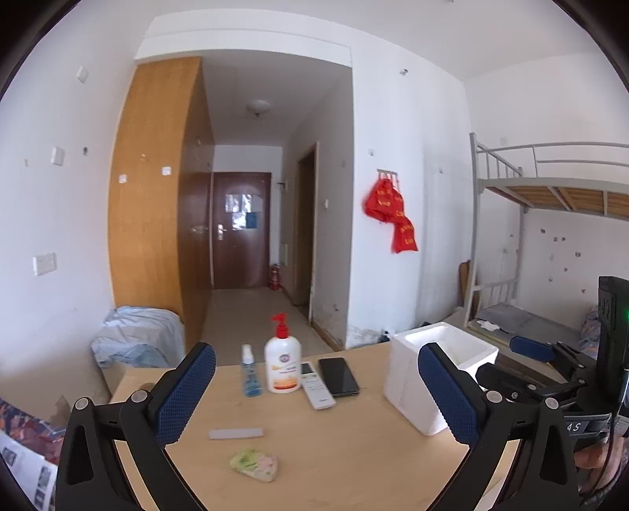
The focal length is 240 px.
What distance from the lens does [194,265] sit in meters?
2.23

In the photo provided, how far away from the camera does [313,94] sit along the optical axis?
6.776ft

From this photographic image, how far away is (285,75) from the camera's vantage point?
168.5 centimetres

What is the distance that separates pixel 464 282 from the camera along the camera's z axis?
2.28 m

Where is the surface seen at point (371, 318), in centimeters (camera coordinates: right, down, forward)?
(47.0, 38.5, 200.3)

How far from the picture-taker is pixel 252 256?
4.12 m

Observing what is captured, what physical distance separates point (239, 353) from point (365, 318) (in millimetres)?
1165

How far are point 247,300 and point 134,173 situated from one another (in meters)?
2.57

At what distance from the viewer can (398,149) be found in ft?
5.82

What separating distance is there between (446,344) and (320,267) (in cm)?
194.5

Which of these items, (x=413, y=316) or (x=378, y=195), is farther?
(x=413, y=316)

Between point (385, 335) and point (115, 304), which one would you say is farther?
point (385, 335)

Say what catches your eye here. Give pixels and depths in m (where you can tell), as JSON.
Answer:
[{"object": "thin grey strip", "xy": [235, 433], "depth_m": 0.373}, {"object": "white foam box", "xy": [407, 379], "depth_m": 0.426}, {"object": "bunk bed", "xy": [552, 196]}, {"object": "small green-and-pale soft packet", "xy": [254, 465], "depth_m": 0.290}]

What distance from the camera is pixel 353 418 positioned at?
1.443 ft

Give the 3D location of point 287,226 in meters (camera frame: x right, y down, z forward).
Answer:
(-0.440, -0.725, 3.630)

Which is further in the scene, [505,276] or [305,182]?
[305,182]

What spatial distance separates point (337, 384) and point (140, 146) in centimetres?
187.5

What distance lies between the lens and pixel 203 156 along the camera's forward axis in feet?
7.83
